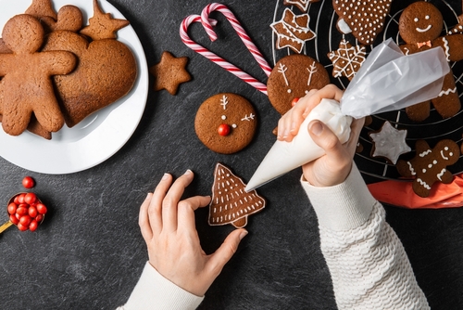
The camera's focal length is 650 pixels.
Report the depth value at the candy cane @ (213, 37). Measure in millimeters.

908 millimeters

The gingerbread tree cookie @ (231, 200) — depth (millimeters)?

929 millimeters

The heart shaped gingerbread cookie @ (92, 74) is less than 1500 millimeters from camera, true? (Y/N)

Y

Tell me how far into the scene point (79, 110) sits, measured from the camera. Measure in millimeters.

877 millimeters

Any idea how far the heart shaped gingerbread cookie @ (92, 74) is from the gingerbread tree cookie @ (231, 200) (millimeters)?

261 millimeters

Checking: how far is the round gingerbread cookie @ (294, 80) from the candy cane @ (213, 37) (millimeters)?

129 millimeters

